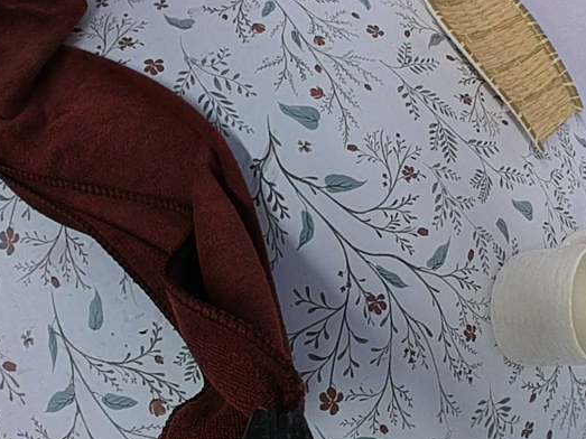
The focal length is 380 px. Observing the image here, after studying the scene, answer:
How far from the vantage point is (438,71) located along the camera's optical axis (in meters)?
0.328

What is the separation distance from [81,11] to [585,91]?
0.544 meters

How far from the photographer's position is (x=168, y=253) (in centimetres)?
22.7

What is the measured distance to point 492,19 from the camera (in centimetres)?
35.8

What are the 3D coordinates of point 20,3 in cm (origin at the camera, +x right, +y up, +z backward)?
(-23.2, 19.0, -23.4)

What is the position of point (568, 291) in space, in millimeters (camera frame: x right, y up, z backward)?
(186, -47, -208)

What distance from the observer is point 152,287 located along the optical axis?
0.729 feet

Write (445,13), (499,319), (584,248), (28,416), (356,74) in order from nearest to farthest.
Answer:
1. (28,416)
2. (584,248)
3. (499,319)
4. (356,74)
5. (445,13)

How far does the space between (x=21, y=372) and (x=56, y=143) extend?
157 millimetres

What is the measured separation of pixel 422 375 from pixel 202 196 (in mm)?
203

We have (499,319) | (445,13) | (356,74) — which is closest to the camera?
(499,319)

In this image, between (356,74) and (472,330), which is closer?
(472,330)

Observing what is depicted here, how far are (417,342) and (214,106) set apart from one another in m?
0.228

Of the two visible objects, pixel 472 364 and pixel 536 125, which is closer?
pixel 472 364

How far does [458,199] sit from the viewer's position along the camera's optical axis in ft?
0.980

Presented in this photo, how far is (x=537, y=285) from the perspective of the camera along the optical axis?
0.237 m

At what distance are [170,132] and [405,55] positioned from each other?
22.3cm

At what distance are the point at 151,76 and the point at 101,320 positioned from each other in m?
0.180

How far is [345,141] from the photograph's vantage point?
0.285 metres

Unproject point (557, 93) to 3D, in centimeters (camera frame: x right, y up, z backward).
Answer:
(29.3, 13.9, -33.7)

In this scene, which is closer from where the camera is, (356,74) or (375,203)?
(375,203)

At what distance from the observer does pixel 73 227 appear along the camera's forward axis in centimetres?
22.3

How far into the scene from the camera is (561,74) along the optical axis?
341mm
